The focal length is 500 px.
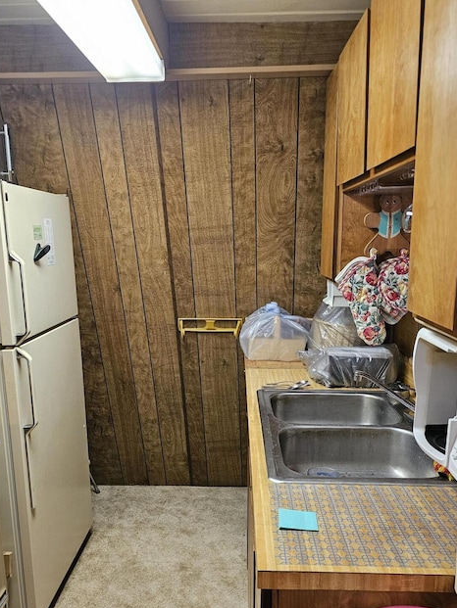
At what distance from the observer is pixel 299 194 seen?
268cm

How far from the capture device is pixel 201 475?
10.2ft

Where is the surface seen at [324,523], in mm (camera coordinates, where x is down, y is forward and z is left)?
(516, 1132, -224)

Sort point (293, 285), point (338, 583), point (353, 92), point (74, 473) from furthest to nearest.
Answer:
1. point (293, 285)
2. point (74, 473)
3. point (353, 92)
4. point (338, 583)

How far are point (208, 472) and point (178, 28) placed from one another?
2.45 meters

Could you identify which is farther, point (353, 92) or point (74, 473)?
point (74, 473)

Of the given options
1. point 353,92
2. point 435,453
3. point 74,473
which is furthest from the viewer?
point 74,473

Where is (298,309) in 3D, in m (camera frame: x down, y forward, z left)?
(0.04, 2.84, -0.40)

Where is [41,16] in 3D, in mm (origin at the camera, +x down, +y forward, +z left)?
(-1315, 2402, 859)

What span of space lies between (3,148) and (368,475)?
2242 mm

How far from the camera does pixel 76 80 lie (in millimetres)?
2504

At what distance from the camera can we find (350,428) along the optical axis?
1.71 metres

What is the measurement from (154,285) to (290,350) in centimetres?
85

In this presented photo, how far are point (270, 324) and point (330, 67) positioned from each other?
4.03 feet

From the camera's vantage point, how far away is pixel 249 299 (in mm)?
2827

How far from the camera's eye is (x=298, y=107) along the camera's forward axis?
2571 mm

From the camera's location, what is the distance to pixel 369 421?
202cm

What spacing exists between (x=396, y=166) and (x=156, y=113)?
5.03 feet

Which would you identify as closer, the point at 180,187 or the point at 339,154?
the point at 339,154

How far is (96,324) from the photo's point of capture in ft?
9.38

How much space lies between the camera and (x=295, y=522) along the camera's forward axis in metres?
1.12

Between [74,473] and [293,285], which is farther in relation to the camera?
[293,285]

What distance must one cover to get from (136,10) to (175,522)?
2.41m
